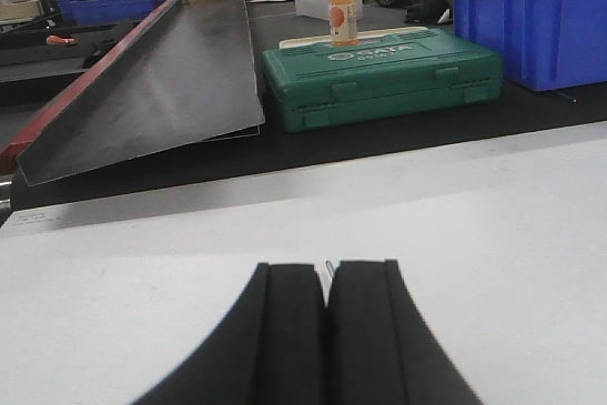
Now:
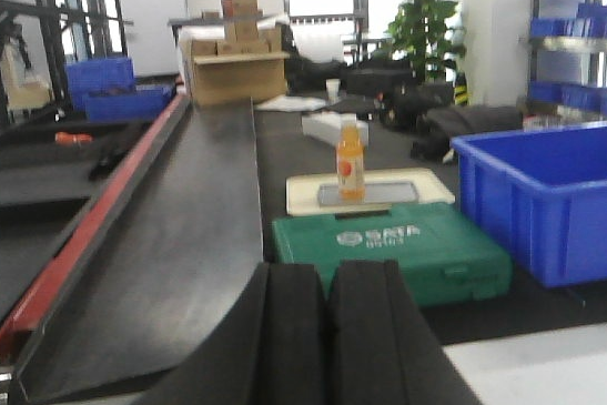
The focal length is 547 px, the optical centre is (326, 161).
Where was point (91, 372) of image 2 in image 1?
[90, 163]
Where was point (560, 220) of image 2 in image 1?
[553, 16]
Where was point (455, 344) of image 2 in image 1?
[445, 145]
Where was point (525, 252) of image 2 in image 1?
[517, 61]
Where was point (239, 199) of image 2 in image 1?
[231, 52]
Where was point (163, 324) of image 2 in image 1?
[158, 130]
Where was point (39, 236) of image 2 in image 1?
[36, 109]
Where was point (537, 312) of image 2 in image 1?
[528, 111]
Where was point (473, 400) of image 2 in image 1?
on the gripper
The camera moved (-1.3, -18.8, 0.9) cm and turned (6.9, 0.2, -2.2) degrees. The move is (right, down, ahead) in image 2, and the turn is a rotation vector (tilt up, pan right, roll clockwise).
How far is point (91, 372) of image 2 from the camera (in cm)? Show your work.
Match in image 1: (90, 163)
Lens distortion: small
With the camera's turn undone = (90, 163) rotated by (-6.9, -0.2, 2.2) degrees = (85, 220)
Shift in y = 220 - 372 = -152 px
Pixels from centre = 220 - 161 = 59 px
Depth = (focal length × move down - pixels from centre × move ahead) / shift = (547 × (-18.8) - 59 × 0.9) / (-152) = (-10283.6 - 53.1) / (-152) = -10336.7 / (-152) = 68.0 cm
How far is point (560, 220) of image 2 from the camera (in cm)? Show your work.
Match in image 1: (553, 16)
Lens distortion: small
With the camera's turn undone = (553, 16) rotated by (-6.9, -0.2, 2.2) degrees = (550, 93)
Shift in y = 93 - 220 = -127 px
Pixels from centre = 93 - 161 = -68 px
Depth = (focal length × move down - pixels from centre × move ahead) / shift = (547 × (-18.8) - (-68) × 0.9) / (-127) = (-10283.6 - (-61.2)) / (-127) = -10222.4 / (-127) = 80.5 cm
